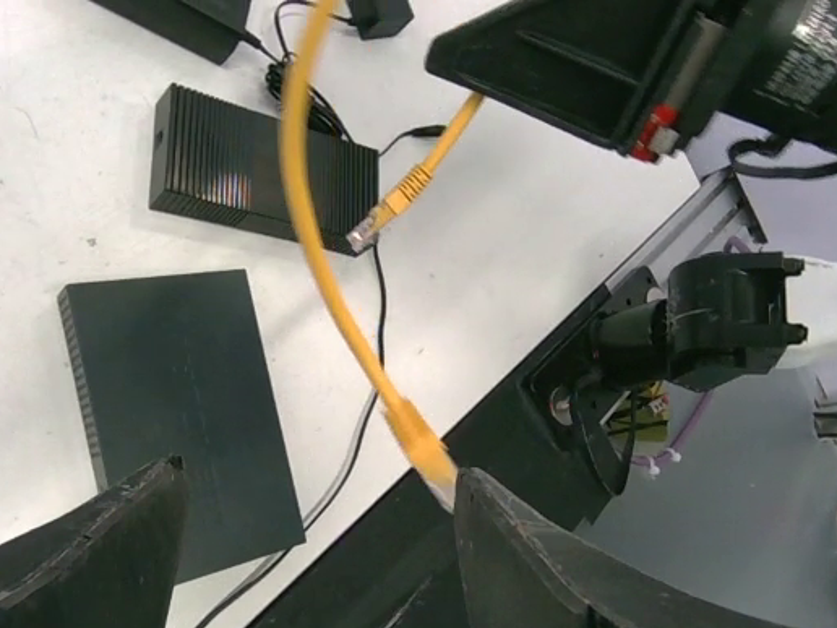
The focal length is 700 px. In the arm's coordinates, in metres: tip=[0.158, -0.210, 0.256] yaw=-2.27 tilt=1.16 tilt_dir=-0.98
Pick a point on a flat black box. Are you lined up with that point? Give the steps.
Flat black box: at (177, 390)
Where the gripper would land if lowered vertically: (74, 509)
Offset right in the picture ≈ 0.041 m
Offset up in the picture ≈ 0.062 m
Picture right, in the arm's axes = (cos(yaw), sin(yaw)) = (cos(-2.27), sin(-2.27)) = (-0.644, -0.765)
Picture up, in the arm's axes = (-sin(yaw), cos(yaw)) = (0.765, -0.644)
Move = offset right × picture right + offset up × picture up = 0.041 × (-0.644, -0.765) + 0.062 × (0.765, -0.644) = (0.021, -0.071) m
New position = tip + move = (0.158, -0.210) + (0.021, -0.071) = (0.179, -0.281) m
Distance to move = √(0.021² + (-0.071)²) = 0.074 m
Lined up (within 0.02 m)? 0.074 ≥ 0.02, so no
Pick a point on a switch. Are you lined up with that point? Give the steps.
Switch: at (258, 153)
Where the gripper would land if lowered vertically: (74, 509)
Offset right in the picture ≈ 0.080 m
Offset up in the picture ≈ 0.207 m
Picture right, in the arm's axes = (cos(yaw), sin(yaw)) = (cos(-2.27), sin(-2.27)) = (-0.644, -0.765)
Picture up, in the arm's axes = (-sin(yaw), cos(yaw)) = (0.765, -0.644)
Move = offset right × picture right + offset up × picture up = 0.080 × (-0.644, -0.765) + 0.207 × (0.765, -0.644) = (0.107, -0.195) m
New position = tip + move = (0.158, -0.210) + (0.107, -0.195) = (0.265, -0.405) m
Distance to move = √(0.107² + (-0.195)²) = 0.222 m
Lined up (within 0.02 m)? 0.222 ≥ 0.02, so no
